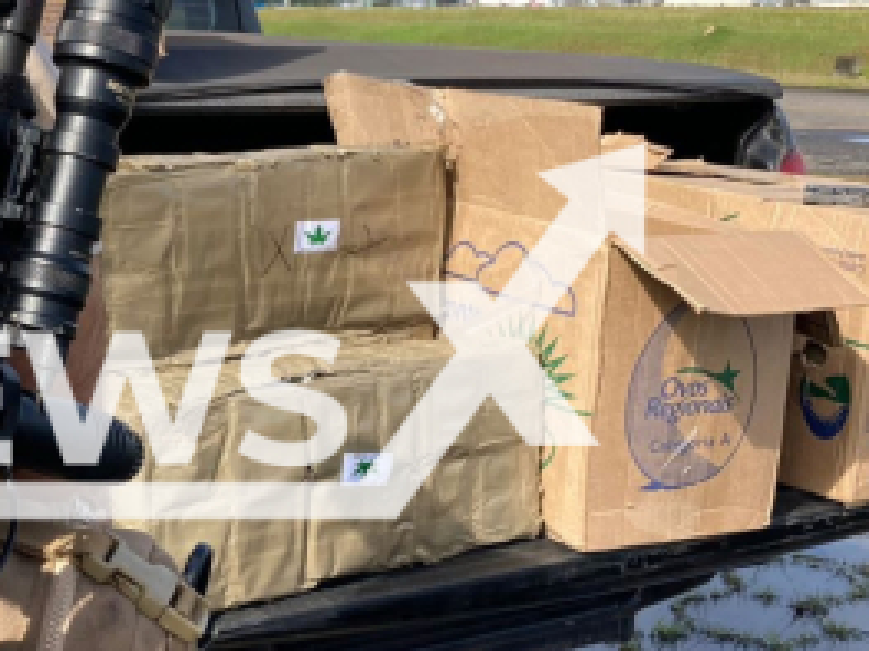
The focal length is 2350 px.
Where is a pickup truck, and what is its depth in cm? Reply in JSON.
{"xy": [487, 583], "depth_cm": 276.6}
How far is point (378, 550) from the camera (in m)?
2.756
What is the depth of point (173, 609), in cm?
189.0
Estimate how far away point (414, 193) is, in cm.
297.7
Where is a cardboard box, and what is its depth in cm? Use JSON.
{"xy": [619, 315], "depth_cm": 277.9}
